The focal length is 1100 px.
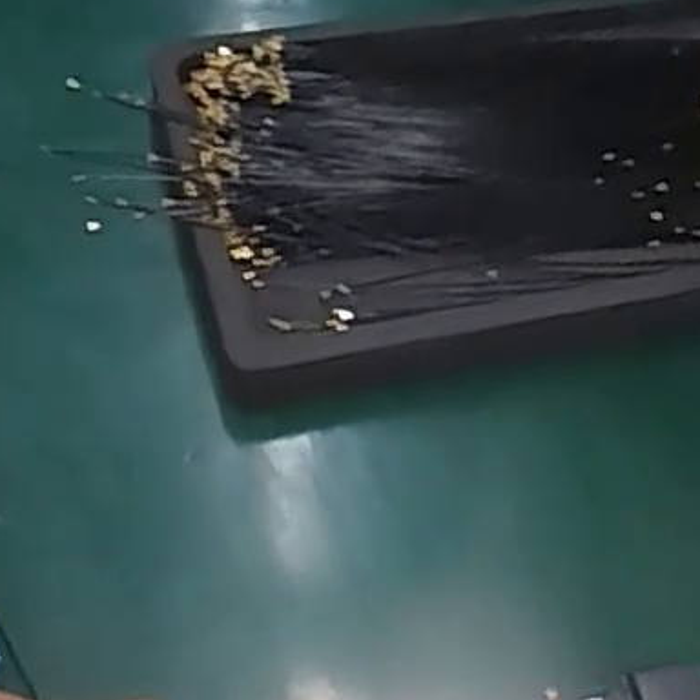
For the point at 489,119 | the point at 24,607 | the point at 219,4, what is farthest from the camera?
the point at 219,4

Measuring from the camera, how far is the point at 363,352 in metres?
0.341

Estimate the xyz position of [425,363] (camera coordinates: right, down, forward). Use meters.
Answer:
(0.024, 0.004, 0.348)

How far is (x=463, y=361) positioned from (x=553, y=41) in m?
0.159

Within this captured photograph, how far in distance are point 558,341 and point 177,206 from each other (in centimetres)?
13.3

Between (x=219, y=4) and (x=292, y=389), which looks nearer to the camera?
(x=292, y=389)

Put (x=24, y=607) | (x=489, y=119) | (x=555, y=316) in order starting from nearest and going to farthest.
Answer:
1. (x=24, y=607)
2. (x=555, y=316)
3. (x=489, y=119)

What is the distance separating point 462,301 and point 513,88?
10.9 centimetres

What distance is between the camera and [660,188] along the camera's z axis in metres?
0.391

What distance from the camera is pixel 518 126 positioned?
41.0cm

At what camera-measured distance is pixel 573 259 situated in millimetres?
377

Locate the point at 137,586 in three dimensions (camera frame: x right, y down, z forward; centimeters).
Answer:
(-6.2, 6.9, 32.0)

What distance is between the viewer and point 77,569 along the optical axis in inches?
12.43

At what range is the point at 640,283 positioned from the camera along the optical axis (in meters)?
0.366

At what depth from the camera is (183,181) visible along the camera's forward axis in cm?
37.3

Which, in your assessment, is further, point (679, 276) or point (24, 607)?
point (679, 276)

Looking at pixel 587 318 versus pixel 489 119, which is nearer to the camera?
pixel 587 318

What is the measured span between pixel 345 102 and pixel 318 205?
0.174 ft

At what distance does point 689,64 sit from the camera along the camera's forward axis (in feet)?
1.428

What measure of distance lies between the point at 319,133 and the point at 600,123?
105 mm

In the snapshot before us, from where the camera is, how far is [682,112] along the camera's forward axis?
16.34 inches

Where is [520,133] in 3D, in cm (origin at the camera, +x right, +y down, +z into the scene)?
(6.3, -7.9, 40.8)
